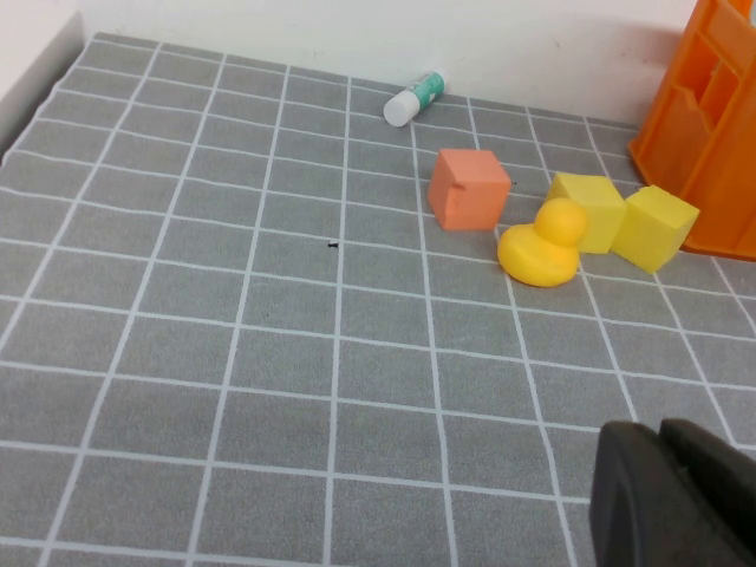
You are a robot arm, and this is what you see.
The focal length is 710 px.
Query: 1.8 cm wide hole, the yellow duck pass or not
Return JSON.
Result: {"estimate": false}
